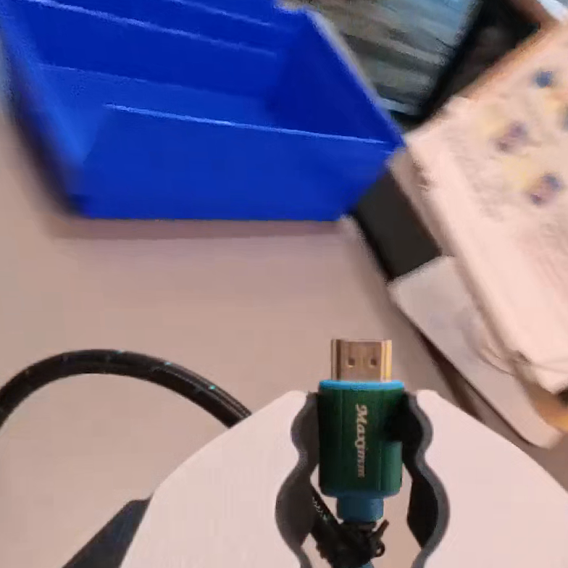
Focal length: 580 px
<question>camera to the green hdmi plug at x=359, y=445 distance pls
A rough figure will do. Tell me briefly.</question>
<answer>About 123 mm.</answer>
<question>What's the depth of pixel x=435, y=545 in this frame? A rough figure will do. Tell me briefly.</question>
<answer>Pixel x=435, y=545 sits about 76 mm away.</answer>
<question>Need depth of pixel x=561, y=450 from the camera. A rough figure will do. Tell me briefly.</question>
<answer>That's 533 mm.</answer>
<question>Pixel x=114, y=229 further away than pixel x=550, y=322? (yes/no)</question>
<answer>yes</answer>
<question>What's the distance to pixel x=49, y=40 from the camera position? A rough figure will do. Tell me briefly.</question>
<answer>610 mm or so.</answer>
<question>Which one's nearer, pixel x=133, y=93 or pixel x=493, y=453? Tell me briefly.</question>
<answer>Pixel x=493, y=453, I think.</answer>
